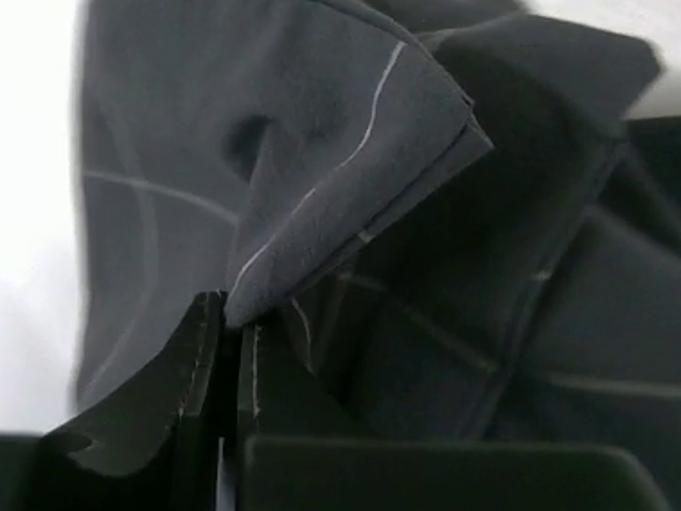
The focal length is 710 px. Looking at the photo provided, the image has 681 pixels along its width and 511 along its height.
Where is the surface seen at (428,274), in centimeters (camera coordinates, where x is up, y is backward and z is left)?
(-0.5, -19.0, -2.3)

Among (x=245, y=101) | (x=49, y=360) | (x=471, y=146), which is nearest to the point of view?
(x=471, y=146)

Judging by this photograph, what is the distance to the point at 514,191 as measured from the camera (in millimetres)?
181

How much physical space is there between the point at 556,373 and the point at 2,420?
288 mm

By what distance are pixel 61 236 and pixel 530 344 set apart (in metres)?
0.228

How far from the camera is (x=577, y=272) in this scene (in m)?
0.179

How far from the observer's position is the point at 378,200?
0.122 metres

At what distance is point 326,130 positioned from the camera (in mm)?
145

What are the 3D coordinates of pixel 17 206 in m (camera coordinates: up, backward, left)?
(0.025, -0.341, 0.163)

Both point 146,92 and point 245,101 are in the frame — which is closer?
point 245,101

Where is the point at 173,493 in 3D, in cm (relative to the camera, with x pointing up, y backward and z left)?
(-2.0, -6.0, 1.4)

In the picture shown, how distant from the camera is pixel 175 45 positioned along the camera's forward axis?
0.575 ft

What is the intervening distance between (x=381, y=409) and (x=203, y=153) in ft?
0.274

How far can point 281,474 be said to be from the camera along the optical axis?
33mm

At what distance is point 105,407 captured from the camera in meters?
0.085

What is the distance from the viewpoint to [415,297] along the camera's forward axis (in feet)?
0.631

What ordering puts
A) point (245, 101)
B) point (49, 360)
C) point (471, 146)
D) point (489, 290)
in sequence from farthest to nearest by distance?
1. point (49, 360)
2. point (489, 290)
3. point (245, 101)
4. point (471, 146)

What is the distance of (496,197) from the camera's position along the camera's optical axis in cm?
18.3

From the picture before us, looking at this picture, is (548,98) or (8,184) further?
(8,184)

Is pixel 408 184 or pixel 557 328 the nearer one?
pixel 408 184

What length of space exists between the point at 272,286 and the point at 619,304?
0.308 feet

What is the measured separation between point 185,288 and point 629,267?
0.371 feet

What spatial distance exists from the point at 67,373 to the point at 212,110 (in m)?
0.200
